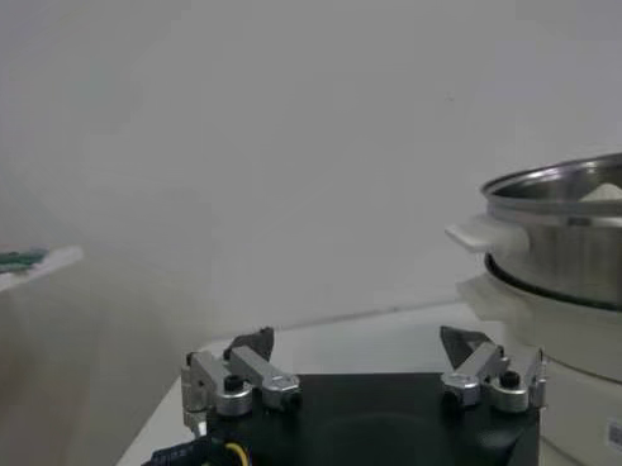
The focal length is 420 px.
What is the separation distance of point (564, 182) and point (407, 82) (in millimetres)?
282

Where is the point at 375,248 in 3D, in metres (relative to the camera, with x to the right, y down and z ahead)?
(0.108, 0.026, 0.686)

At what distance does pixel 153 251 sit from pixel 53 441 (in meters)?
0.43

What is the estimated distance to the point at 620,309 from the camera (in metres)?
0.25

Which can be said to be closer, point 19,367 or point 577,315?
point 577,315

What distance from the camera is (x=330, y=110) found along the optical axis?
0.65 metres

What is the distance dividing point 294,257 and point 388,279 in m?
0.16

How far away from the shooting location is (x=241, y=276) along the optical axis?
2.337 ft

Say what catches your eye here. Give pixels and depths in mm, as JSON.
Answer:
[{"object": "steamer", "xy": [618, 248], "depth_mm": 243}]

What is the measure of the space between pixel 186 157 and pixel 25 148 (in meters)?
0.26

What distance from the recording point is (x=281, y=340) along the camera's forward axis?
676 mm

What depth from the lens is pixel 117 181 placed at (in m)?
0.69

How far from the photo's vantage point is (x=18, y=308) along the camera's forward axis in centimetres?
75.5

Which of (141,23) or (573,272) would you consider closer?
(573,272)

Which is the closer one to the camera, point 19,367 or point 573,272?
point 573,272

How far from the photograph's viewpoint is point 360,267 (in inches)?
27.31

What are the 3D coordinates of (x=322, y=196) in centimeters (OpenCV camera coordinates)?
(1.9, -5.8, 67.4)

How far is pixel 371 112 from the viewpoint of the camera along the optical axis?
64.2cm
